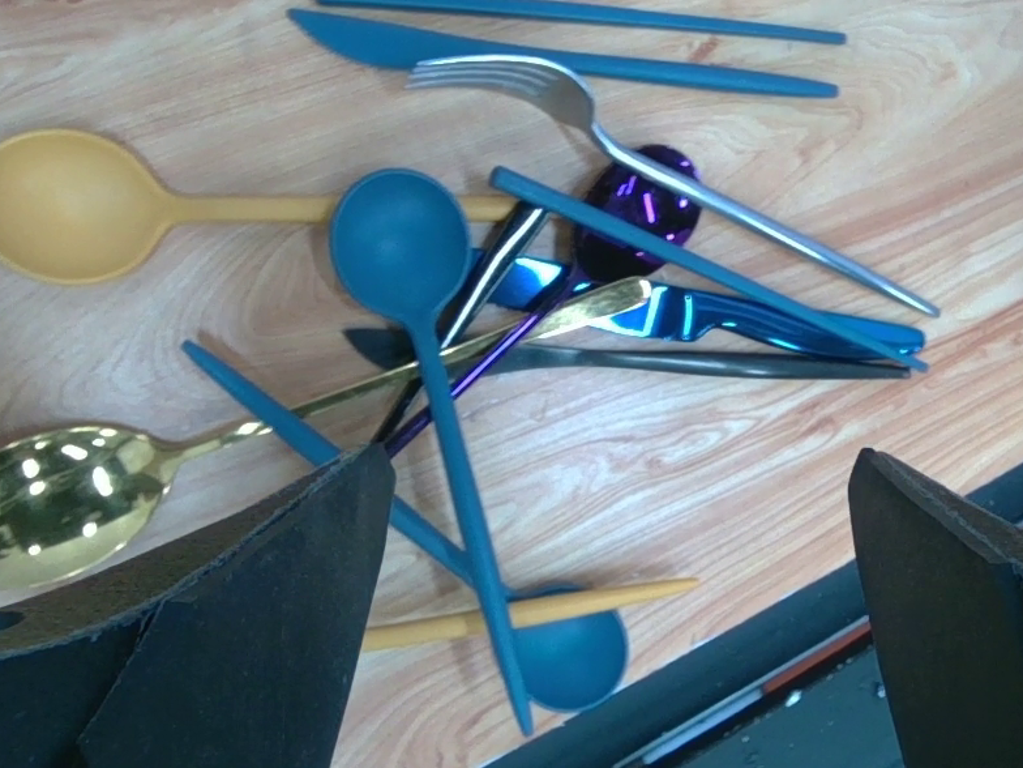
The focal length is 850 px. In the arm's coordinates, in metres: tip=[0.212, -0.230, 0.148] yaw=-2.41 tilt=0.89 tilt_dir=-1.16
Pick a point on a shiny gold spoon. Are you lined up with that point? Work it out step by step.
Shiny gold spoon: at (52, 499)
Going straight down, the gripper lands at: (468, 405)
Gap right in the picture ≈ -0.112 m
Gap up in the picture ≈ -0.019 m
Picture right, in the arm's axes = (cos(yaw), sin(yaw)) = (cos(-2.41), sin(-2.41)) = (-0.744, -0.668)
Picture up, in the arm's axes = (-sin(yaw), cos(yaw)) = (0.668, -0.744)
Move = gap right × picture right + gap up × picture up = -0.112 × (-0.744, -0.668) + (-0.019) × (0.668, -0.744) = (0.071, 0.089) m
Goal = tip + move = (0.212, -0.230) + (0.071, 0.089) = (0.283, -0.141) m
Length of the move = √(0.071² + 0.089²) = 0.114 m
Lined up (within 0.02 m)? 0.114 ≥ 0.02, so no
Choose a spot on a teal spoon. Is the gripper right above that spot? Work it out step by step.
Teal spoon: at (401, 240)
Going straight down, the gripper lands at: (468, 405)
Gap right in the picture ≈ -0.023 m
Gap up in the picture ≈ 0.052 m
Picture right, in the arm's axes = (cos(yaw), sin(yaw)) = (cos(-2.41), sin(-2.41)) = (-0.744, -0.668)
Picture up, in the arm's axes = (-sin(yaw), cos(yaw)) = (0.668, -0.744)
Move = gap right × picture right + gap up × picture up = -0.023 × (-0.744, -0.668) + 0.052 × (0.668, -0.744) = (0.052, -0.023) m
Goal = tip + move = (0.212, -0.230) + (0.052, -0.023) = (0.264, -0.253) m
Length of the move = √(0.052² + (-0.023)²) = 0.057 m
Lined up (within 0.02 m)? 0.057 ≥ 0.02, so no
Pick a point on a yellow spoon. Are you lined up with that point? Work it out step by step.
Yellow spoon: at (72, 207)
Going straight down, the gripper lands at: (468, 405)
Gap right in the picture ≈ -0.109 m
Gap up in the picture ≈ 0.058 m
Picture right, in the arm's axes = (cos(yaw), sin(yaw)) = (cos(-2.41), sin(-2.41)) = (-0.744, -0.668)
Picture up, in the arm's axes = (-sin(yaw), cos(yaw)) = (0.668, -0.744)
Move = gap right × picture right + gap up × picture up = -0.109 × (-0.744, -0.668) + 0.058 × (0.668, -0.744) = (0.120, 0.030) m
Goal = tip + move = (0.212, -0.230) + (0.120, 0.030) = (0.332, -0.200) m
Length of the move = √(0.120² + 0.030²) = 0.124 m
Lined up (within 0.02 m)? 0.124 ≥ 0.02, so no
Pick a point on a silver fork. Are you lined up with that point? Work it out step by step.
Silver fork: at (561, 89)
Going straight down, the gripper lands at: (468, 405)
Gap right in the picture ≈ 0.026 m
Gap up in the picture ≈ 0.101 m
Picture right, in the arm's axes = (cos(yaw), sin(yaw)) = (cos(-2.41), sin(-2.41)) = (-0.744, -0.668)
Picture up, in the arm's axes = (-sin(yaw), cos(yaw)) = (0.668, -0.744)
Move = gap right × picture right + gap up × picture up = 0.026 × (-0.744, -0.668) + 0.101 × (0.668, -0.744) = (0.048, -0.093) m
Goal = tip + move = (0.212, -0.230) + (0.048, -0.093) = (0.260, -0.323) m
Length of the move = √(0.048² + (-0.093)²) = 0.105 m
Lined up (within 0.02 m)? 0.105 ≥ 0.02, so no
